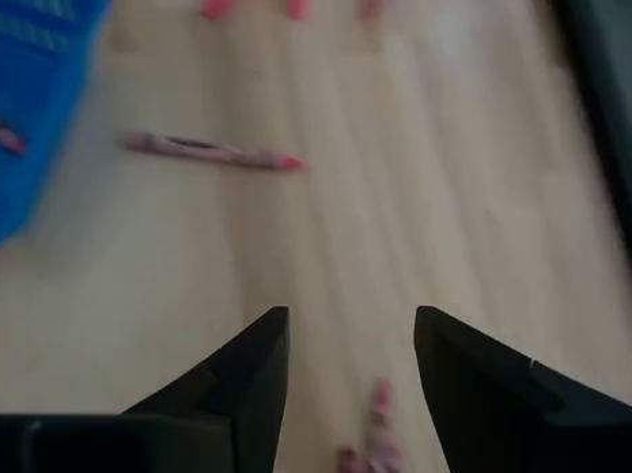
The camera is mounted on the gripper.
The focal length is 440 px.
Input: Should a hand pushing the red crayon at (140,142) toward the gripper rest on its left side, camera's view?
Output: yes
Input: From the camera's view, does the red crayon add to the count of things on the gripper's right side?
Output: no
